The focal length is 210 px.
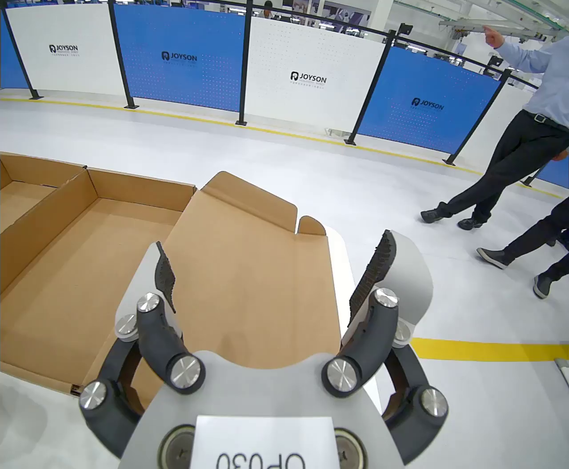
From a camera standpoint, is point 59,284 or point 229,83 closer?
point 59,284

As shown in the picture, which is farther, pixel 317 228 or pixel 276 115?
pixel 276 115

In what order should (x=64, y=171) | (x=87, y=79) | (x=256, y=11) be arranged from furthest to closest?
(x=87, y=79), (x=256, y=11), (x=64, y=171)

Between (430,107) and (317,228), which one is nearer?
(317,228)

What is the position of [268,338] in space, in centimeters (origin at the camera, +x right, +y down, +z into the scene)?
(-0.7, 13.4, 27.6)

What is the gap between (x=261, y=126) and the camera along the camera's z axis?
2.625 meters

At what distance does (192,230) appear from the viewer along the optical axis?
32.8cm

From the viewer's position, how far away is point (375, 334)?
69 millimetres

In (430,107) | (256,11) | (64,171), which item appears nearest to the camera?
(64,171)

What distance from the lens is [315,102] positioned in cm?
239.5

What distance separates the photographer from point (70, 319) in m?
0.260

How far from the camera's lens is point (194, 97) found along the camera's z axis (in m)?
2.596

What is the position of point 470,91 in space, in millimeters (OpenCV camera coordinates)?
(2197, -1593, 2145)

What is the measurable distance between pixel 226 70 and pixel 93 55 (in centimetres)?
170.5

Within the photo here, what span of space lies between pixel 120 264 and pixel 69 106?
3471 mm

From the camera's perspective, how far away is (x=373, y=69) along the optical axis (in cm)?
209.6

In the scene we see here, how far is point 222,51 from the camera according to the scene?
2194 millimetres

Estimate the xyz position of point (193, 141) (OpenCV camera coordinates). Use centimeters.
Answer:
(-81.8, -93.9, 216.3)

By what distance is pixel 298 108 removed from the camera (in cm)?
247.3

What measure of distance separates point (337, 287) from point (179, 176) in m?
1.715

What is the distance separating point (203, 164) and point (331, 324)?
187.4 centimetres

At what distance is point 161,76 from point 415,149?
10.936ft

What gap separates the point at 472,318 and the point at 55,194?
1756 mm
